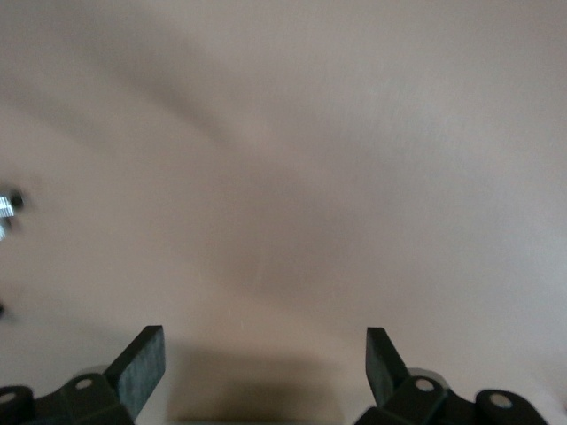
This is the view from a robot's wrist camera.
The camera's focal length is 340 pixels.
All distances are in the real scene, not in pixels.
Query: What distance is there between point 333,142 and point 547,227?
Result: The distance is about 26.2 cm.
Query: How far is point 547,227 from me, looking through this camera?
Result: 36.3 cm, roughly.
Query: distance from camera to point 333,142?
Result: I'd estimate 28.6 cm.
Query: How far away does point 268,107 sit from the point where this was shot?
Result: Somewhere near 26.5 cm.
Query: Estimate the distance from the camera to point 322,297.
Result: Its depth is about 38.3 cm.
